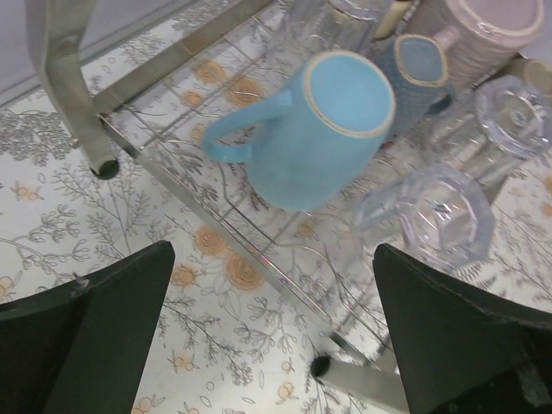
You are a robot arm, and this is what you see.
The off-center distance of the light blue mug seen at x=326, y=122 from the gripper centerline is 3 cm right.
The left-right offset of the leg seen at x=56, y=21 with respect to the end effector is 8 cm left.
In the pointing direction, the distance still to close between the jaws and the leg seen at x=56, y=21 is 6 cm.
